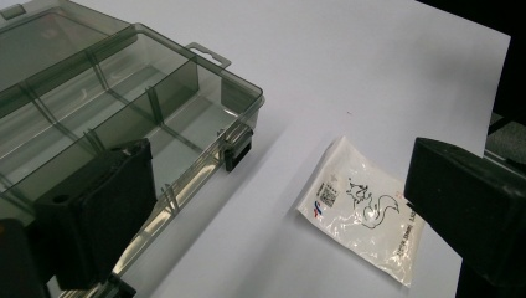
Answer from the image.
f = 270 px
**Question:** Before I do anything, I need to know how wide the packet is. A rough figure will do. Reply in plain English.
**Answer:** 85 mm, roughly.

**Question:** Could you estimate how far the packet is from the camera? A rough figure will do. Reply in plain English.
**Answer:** The packet sits about 200 mm away.

